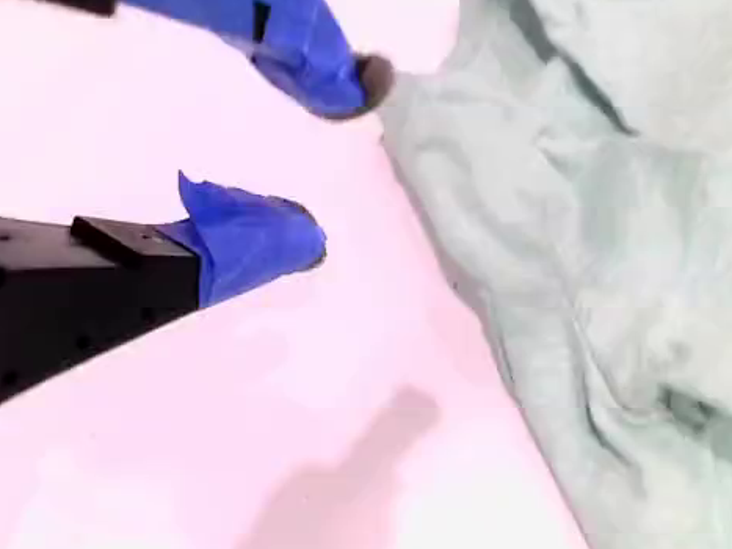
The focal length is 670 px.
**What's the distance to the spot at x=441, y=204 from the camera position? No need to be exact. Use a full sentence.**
As far as I can tell, the spot at x=441, y=204 is 177 millimeters from the camera.

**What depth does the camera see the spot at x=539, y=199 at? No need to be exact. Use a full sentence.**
As far as I can tell, the spot at x=539, y=199 is 166 millimeters from the camera.

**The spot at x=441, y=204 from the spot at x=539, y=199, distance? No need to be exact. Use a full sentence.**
A string stretched from the spot at x=441, y=204 to the spot at x=539, y=199 would measure 26 millimeters.

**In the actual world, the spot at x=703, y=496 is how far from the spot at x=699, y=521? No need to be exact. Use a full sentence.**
Measured in 3D, the distance from the spot at x=703, y=496 to the spot at x=699, y=521 is 5 millimeters.

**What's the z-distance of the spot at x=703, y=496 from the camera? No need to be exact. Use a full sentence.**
From the lens, the spot at x=703, y=496 is about 133 millimeters away.

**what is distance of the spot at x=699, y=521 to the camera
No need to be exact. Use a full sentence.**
The distance between the lens and the spot at x=699, y=521 is 132 millimeters.

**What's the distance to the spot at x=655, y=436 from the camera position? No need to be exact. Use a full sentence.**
The camera is separated from the spot at x=655, y=436 by 139 millimeters.

